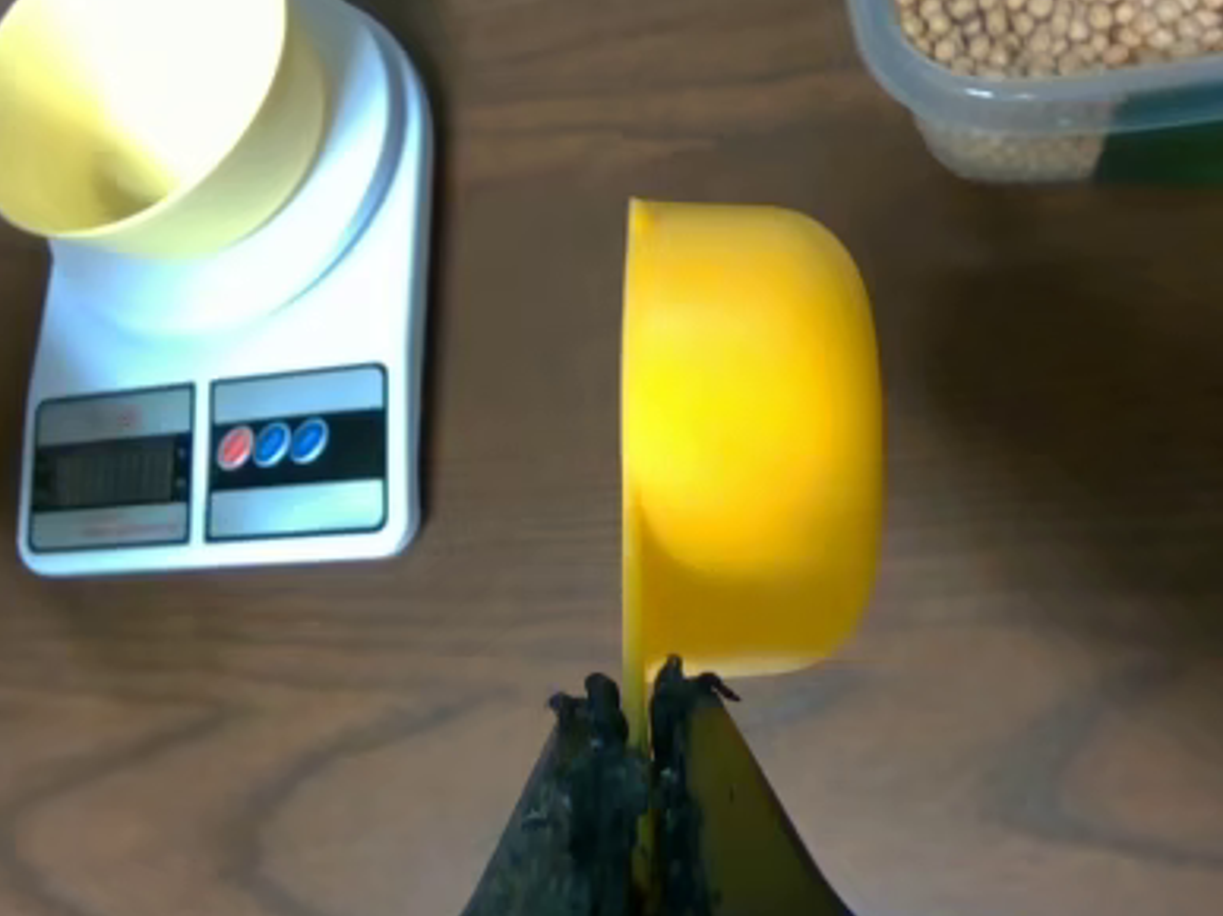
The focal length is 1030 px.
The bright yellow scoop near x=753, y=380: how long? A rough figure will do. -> approximately 5 centimetres
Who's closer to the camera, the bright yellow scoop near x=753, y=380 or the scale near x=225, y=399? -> the bright yellow scoop
